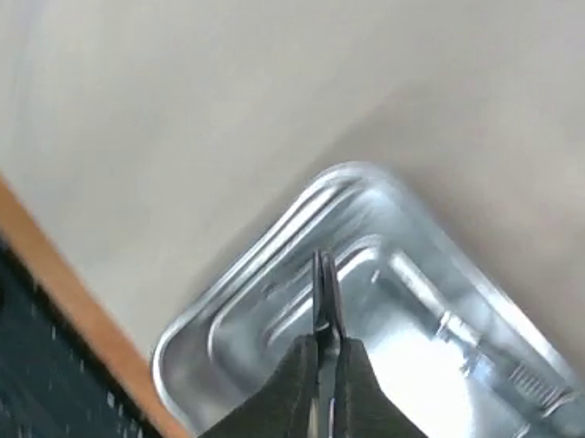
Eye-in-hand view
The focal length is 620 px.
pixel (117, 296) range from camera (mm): 356
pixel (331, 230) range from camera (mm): 313
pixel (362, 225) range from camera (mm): 307
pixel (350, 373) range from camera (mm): 113
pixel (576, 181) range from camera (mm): 273
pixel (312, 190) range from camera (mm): 272
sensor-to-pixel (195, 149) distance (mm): 330
